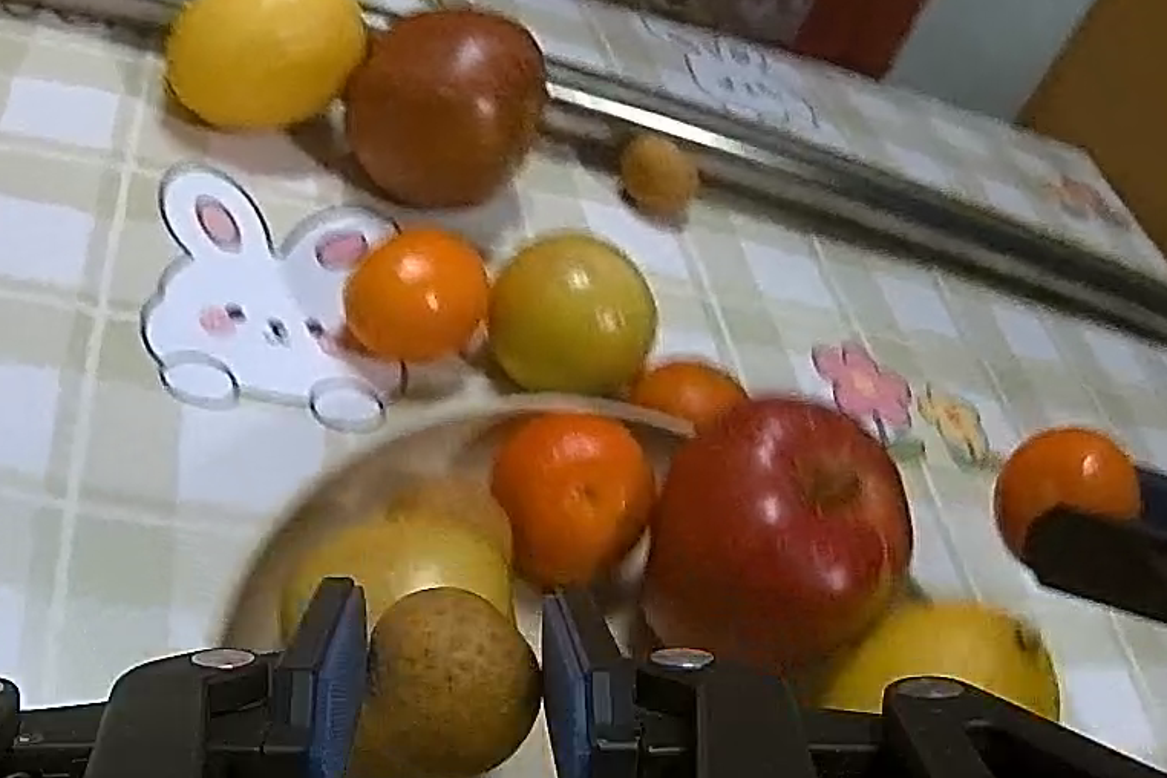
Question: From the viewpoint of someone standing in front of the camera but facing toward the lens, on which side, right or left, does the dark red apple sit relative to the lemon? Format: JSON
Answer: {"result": "left"}

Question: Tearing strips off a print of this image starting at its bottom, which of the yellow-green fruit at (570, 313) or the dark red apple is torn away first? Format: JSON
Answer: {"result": "the yellow-green fruit"}

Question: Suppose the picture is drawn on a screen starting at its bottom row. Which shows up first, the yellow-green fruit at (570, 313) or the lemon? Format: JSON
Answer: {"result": "the yellow-green fruit"}

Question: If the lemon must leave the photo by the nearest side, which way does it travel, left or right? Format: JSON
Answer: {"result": "left"}

